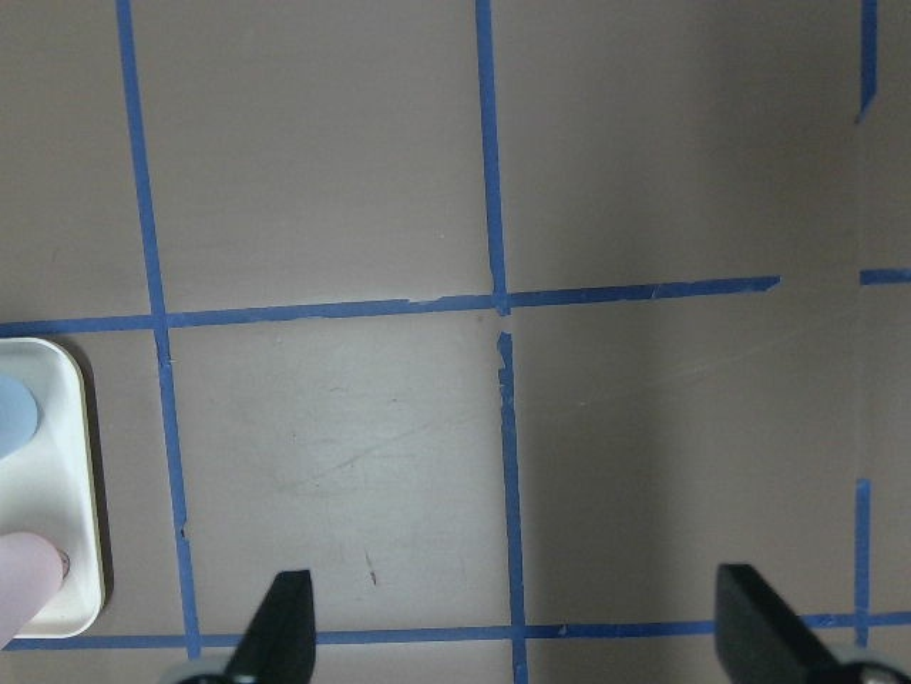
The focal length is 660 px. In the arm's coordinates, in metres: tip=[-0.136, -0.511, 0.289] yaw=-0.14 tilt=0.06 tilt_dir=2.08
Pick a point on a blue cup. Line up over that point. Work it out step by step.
Blue cup: pixel (17, 402)
Going straight down, the gripper lands at: (497, 399)
Error right in the image ≈ -0.331 m
Error up in the image ≈ 0.007 m
Image right, in the arm's axes = (cos(yaw), sin(yaw)) = (cos(-0.14), sin(-0.14)) = (0.990, -0.140)
Image up, in the arm's axes = (-sin(yaw), cos(yaw)) = (0.140, 0.990)
Move = error right × image right + error up × image up = -0.331 × (0.990, -0.140) + 0.007 × (0.140, 0.990) = (-0.327, 0.053) m
Goal = tip + move = (-0.136, -0.511) + (-0.327, 0.053) = (-0.463, -0.458) m
Length of the move = √((-0.327)² + 0.053²) = 0.331 m
Lined up to begin with (within 0.02 m)? 0.331 ≥ 0.02, so no
